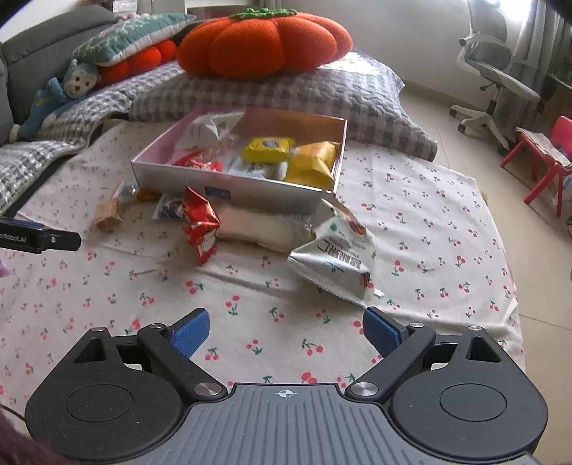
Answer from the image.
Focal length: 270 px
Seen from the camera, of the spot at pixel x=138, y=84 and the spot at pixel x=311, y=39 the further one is the spot at pixel x=138, y=84.
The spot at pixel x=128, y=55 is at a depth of 512 millimeters.
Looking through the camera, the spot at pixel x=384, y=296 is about 233 millimeters away.
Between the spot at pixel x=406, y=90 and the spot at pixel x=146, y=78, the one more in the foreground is the spot at pixel x=146, y=78.
